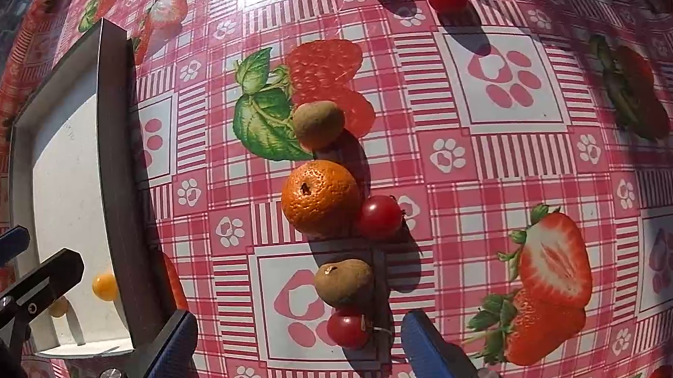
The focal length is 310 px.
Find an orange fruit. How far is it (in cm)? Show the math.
Pixel: (320, 196)
Edges: (303, 234), (338, 164)
Size in pixels = √((338 − 303)² + (234 − 164)²) = 78 px
Actual size ≈ 3.6 cm
Depth = focal length × actual size / size in pixels = 310 × 3.6 / 78 = 14.3 cm
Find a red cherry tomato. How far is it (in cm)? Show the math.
Pixel: (381, 218)
Edges: (357, 218), (403, 218)
Size in pixels = 403 − 357 = 46 px
Actual size ≈ 2.2 cm
Depth = focal length × actual size / size in pixels = 310 × 2.2 / 46 = 14.8 cm
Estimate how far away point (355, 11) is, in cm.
15.6
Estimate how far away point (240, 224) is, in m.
0.179
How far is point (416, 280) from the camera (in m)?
0.148
